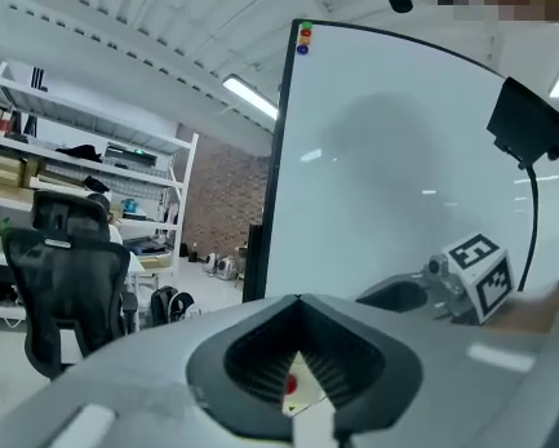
The range from the camera to pixel (347, 96) is 34.4 cm.
The range from the camera to pixel (394, 70) is 33.1 cm.
The range from the camera to pixel (358, 205) is 34.6 cm.
The range from the camera to pixel (266, 150) is 338.7 cm.
The range from the camera to pixel (151, 194) is 208.6 cm.
